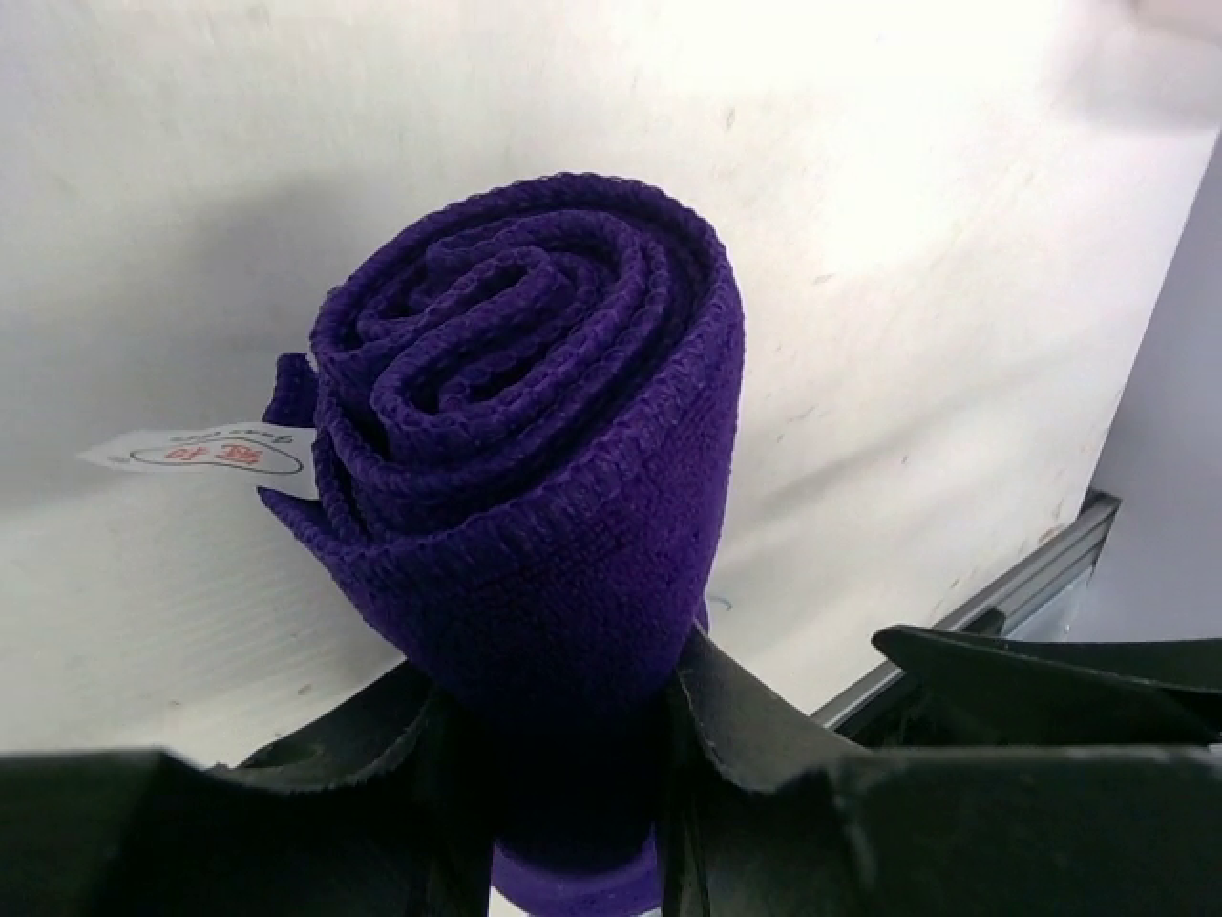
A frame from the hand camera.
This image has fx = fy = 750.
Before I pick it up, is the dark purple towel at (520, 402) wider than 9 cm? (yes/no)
no
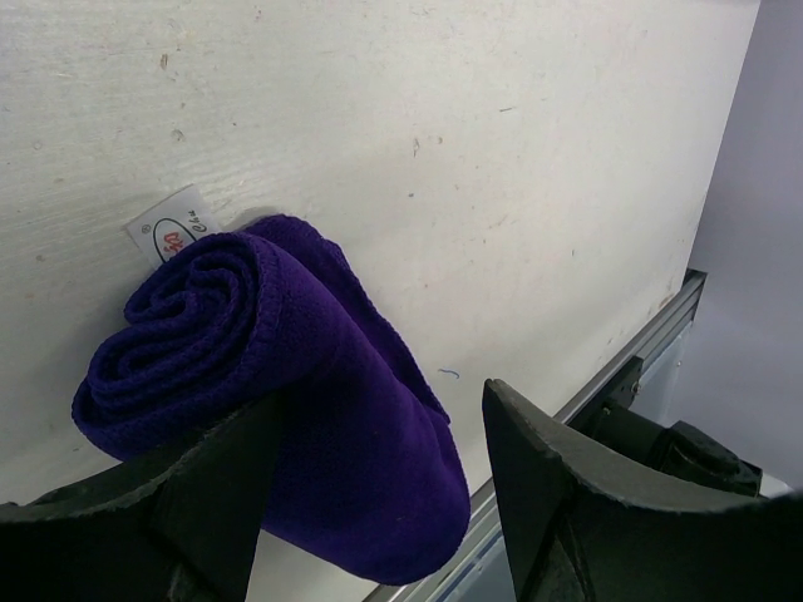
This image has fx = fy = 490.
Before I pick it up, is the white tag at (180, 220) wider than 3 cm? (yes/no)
no
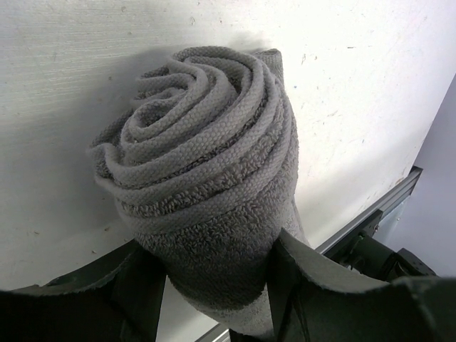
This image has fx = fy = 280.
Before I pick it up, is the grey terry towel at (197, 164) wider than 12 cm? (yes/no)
no
